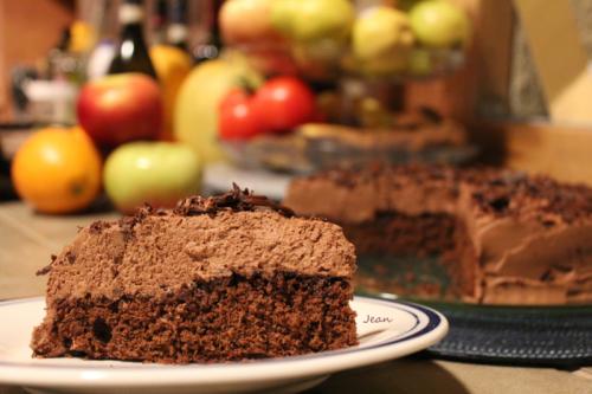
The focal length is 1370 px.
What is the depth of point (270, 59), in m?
1.329
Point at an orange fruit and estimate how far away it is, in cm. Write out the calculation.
Pixel: (57, 170)
Opposite edges: (12, 173), (100, 168)
Size in pixels = √((100 − 12)² + (173 − 168)²) = 88 px
True size ≈ 8.0 cm
Depth = focal length × true size ÷ size in pixels = 1370 × 8.0 ÷ 88 = 124.5 cm
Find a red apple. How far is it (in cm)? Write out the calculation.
Pixel: (121, 109)
Opposite edges: (77, 112), (161, 105)
Size in pixels = √((161 − 77)² + (112 − 105)²) = 84 px
True size ≈ 7.7 cm
Depth = focal length × true size ÷ size in pixels = 1370 × 7.7 ÷ 84 = 125.6 cm
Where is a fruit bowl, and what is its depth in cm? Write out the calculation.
Pixel: (351, 147)
Opposite edges: (227, 154), (474, 147)
Size in pixels = √((474 − 227)² + (154 − 147)²) = 247 px
True size ≈ 22.3 cm
Depth = focal length × true size ÷ size in pixels = 1370 × 22.3 ÷ 247 = 123.7 cm
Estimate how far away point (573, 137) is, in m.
1.187
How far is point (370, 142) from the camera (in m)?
1.219
